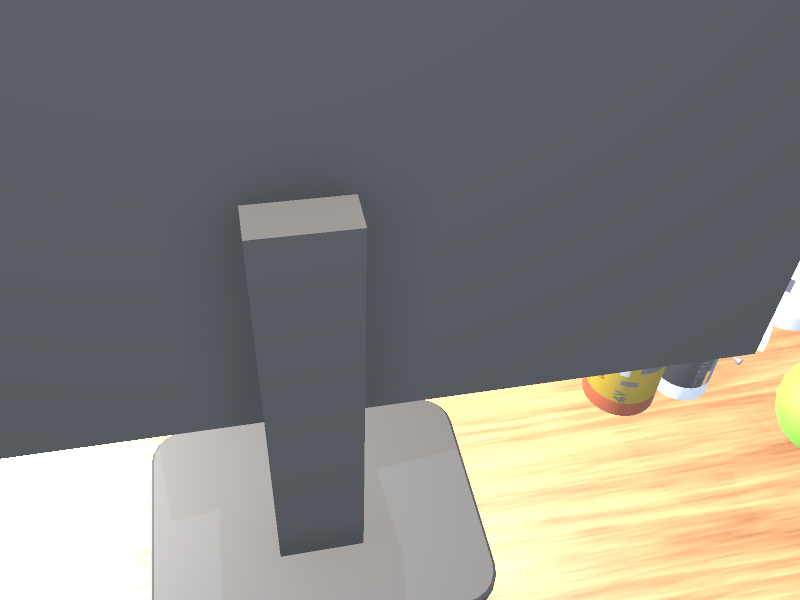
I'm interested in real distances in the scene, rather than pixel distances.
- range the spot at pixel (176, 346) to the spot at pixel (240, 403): 0.060 m.
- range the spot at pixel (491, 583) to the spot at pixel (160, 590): 0.210 m.
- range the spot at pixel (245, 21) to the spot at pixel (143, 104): 0.055 m.
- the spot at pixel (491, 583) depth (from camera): 0.551 m.
